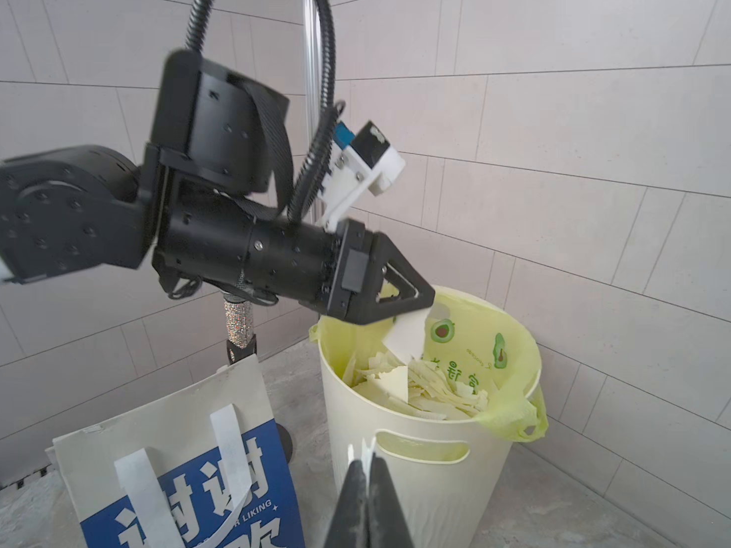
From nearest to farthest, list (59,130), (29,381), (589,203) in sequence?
(589,203) → (59,130) → (29,381)

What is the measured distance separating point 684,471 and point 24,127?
105.7 centimetres

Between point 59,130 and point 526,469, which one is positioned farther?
point 526,469

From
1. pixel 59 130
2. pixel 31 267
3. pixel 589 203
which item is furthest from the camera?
pixel 59 130

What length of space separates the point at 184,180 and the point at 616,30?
50.0 centimetres

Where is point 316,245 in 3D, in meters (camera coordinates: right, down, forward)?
(-0.034, -0.018, 0.232)

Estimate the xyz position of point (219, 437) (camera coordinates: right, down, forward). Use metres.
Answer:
(-0.164, 0.172, 0.373)

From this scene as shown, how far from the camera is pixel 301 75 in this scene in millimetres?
747

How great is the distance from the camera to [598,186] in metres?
0.45

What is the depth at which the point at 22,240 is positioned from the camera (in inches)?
6.88

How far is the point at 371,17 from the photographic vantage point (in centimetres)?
62.7

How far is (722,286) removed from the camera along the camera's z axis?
39.7 cm

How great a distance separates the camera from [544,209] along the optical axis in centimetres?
50.5

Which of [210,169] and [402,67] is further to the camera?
[402,67]

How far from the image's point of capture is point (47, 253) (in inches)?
7.10

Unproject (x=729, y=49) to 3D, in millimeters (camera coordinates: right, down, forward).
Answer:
(372, -215, 349)

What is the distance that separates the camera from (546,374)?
568mm

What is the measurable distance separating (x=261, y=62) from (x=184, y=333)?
55.1 cm

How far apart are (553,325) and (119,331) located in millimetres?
787

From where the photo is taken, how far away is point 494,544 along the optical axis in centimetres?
48.4

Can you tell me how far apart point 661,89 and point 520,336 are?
0.31 meters

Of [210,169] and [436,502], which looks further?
[436,502]

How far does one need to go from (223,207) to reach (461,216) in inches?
18.45
